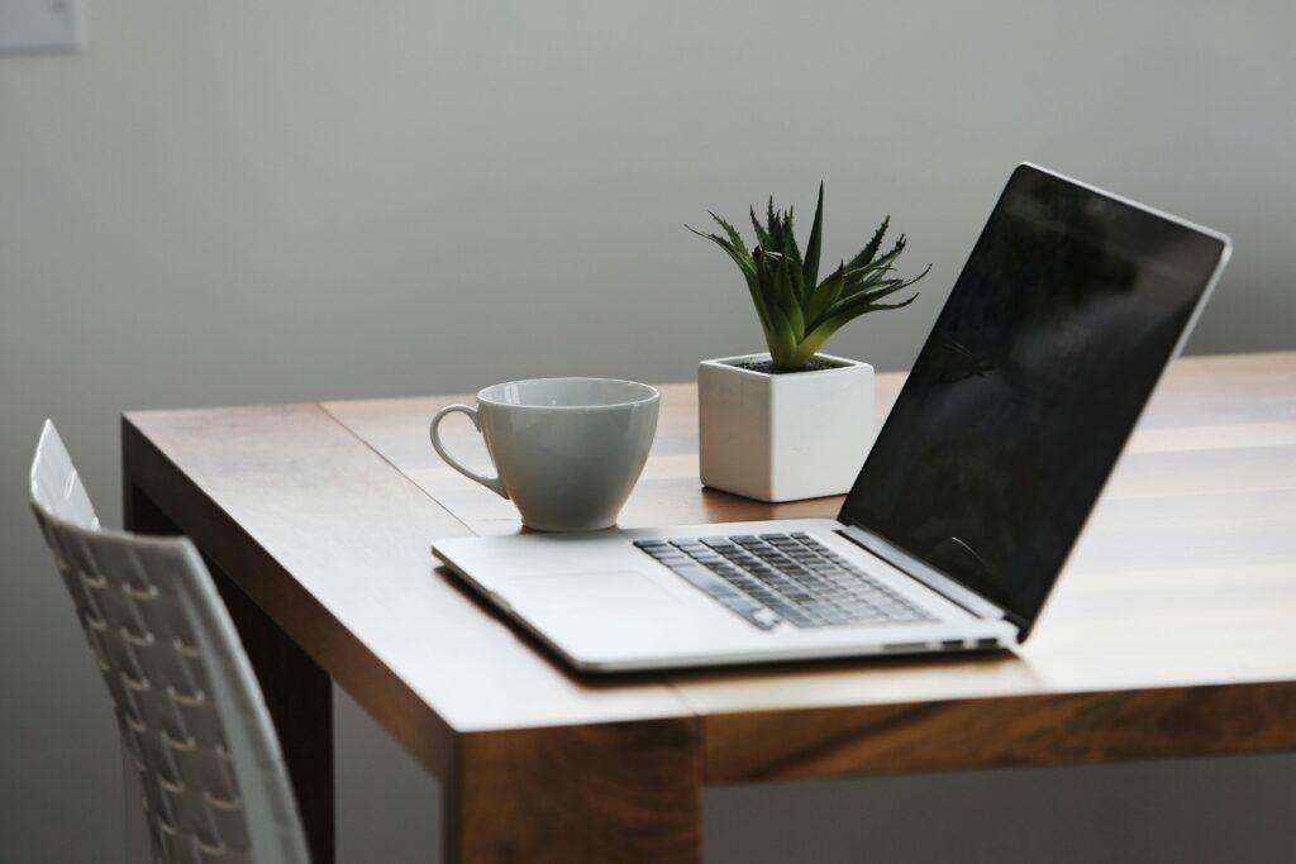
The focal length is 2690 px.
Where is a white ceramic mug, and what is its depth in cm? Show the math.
Position in the image: (561, 445)
Edge pixels: (432, 443), (649, 445)
Size in the image = sqrt((649 - 432)^2 + (445 - 443)^2) = 217 px
Real size ≈ 11.0 cm
Distance from the camera = focal length * real size / size in the image = 2690 * 11.0 / 217 = 136.4 cm
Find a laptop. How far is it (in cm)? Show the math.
Position in the image: (919, 482)
Edge pixels: (582, 669), (1224, 262)
Size in the image = sqrt((1224 - 582)^2 + (669 - 262)^2) = 760 px
Real size ≈ 35.1 cm
Distance from the camera = focal length * real size / size in the image = 2690 * 35.1 / 760 = 124.2 cm
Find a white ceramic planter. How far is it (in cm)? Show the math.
Position in the image: (785, 428)
Edge pixels: (699, 430), (872, 425)
Size in the image = sqrt((872 - 699)^2 + (430 - 425)^2) = 173 px
Real size ≈ 9.3 cm
Distance from the camera = focal length * real size / size in the image = 2690 * 9.3 / 173 = 144.6 cm
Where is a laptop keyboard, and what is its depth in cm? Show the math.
Position in the image: (784, 581)
Edge pixels: (635, 544), (933, 619)
Size in the image = sqrt((933 - 635)^2 + (619 - 544)^2) = 307 px
Real size ≈ 14.1 cm
Distance from the camera = focal length * real size / size in the image = 2690 * 14.1 / 307 = 123.5 cm
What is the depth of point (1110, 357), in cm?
120.6
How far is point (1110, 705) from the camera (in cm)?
110.8
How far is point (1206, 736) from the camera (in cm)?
111.7
